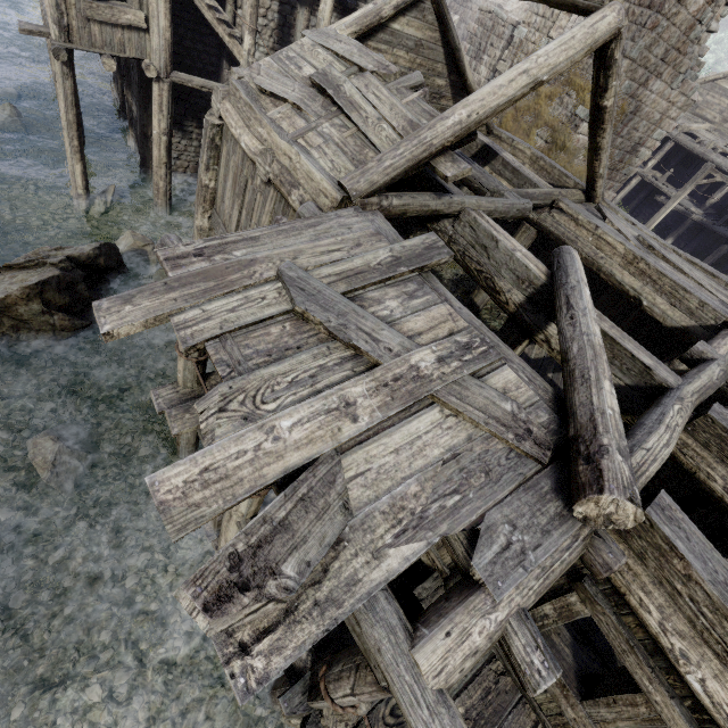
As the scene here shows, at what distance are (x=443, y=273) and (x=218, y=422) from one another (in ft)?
38.8

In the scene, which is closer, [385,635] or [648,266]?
[385,635]

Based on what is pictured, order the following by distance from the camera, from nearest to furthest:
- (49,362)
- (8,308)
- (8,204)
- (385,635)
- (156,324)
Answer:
(385,635) < (156,324) < (8,308) < (49,362) < (8,204)

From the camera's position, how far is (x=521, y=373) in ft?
12.7

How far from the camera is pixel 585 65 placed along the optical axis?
14.3 meters

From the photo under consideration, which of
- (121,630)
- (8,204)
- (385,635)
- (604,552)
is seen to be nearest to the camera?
(385,635)

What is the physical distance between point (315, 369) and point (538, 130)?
60.3ft

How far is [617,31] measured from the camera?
18.6ft

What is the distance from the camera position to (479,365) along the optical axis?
11.9 ft

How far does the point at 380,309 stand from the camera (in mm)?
4023

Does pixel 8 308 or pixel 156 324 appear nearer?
pixel 156 324

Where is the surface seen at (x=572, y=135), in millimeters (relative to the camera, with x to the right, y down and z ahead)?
(8566, -9359, 14938)

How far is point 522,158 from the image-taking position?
1170 centimetres

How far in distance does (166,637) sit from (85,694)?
3.61 ft

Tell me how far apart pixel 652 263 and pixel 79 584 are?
1246 cm

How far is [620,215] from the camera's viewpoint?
1002cm

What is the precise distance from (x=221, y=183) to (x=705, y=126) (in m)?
28.9

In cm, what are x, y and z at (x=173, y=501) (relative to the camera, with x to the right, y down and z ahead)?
(-134, 97, 256)

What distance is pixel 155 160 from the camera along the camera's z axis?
11820mm

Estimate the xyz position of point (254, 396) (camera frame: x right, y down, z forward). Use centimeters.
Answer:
(-93, 28, 309)

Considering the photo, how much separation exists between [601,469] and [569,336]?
1.89m

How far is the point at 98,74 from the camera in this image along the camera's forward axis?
18703 millimetres
